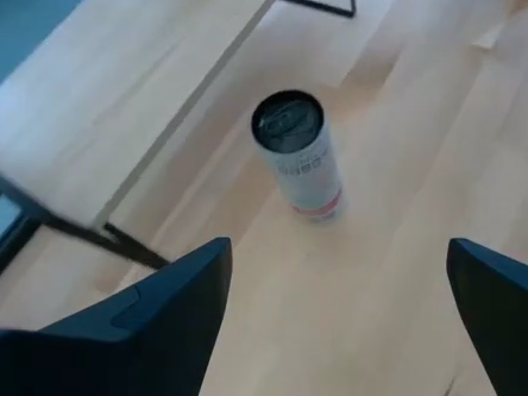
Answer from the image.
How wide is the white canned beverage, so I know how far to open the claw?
4.9 cm, roughly.
